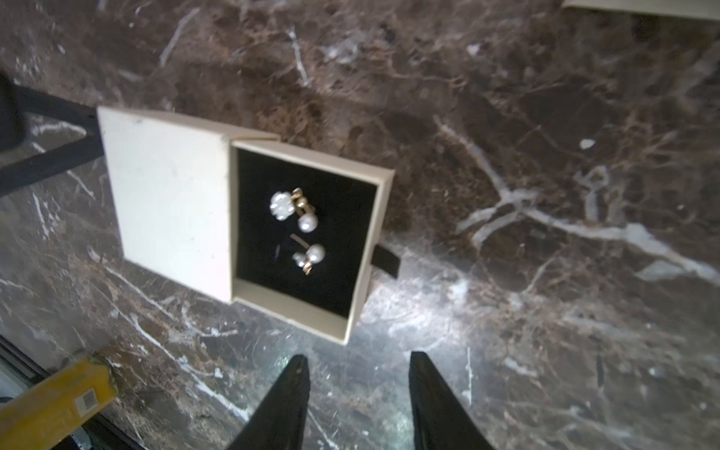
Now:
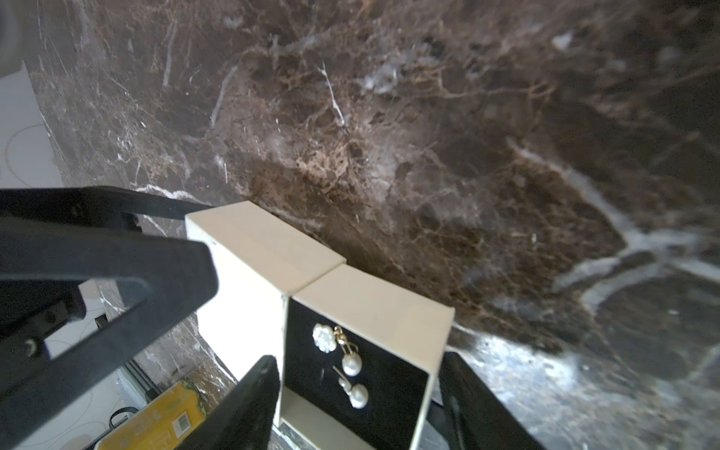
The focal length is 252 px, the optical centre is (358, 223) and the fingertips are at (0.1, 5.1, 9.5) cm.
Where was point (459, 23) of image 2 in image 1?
[407, 19]
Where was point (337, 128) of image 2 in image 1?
[300, 88]
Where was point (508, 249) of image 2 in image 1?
[428, 201]
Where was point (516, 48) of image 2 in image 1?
[444, 48]
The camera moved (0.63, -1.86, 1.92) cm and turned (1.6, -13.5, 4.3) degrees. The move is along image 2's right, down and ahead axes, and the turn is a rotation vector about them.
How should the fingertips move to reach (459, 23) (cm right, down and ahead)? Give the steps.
In image 1: (407, 19)
Lens distortion: small, but non-square pixels can throw off triangulation
Depth by eye: about 8.1 cm
Right of the camera: about 3.2 cm
Down from the camera: about -6.0 cm
Offset = (right, down, depth) - fingertips = (3.2, -6.0, 8.1) - (0.1, 5.1, 9.5) = (3.1, -11.1, -1.4) cm
Would the fingertips close on that exact spot? no
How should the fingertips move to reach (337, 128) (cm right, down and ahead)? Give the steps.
In image 1: (300, 88)
Lens distortion: small, but non-square pixels can throw off triangulation
Depth by eye: about 11.3 cm
Right of the camera: about -1.0 cm
Down from the camera: about -4.0 cm
Offset = (right, down, depth) - fingertips = (-1.0, -4.0, 11.3) - (0.1, 5.1, 9.5) = (-1.1, -9.1, 1.8) cm
Would the fingertips close on that exact spot? no
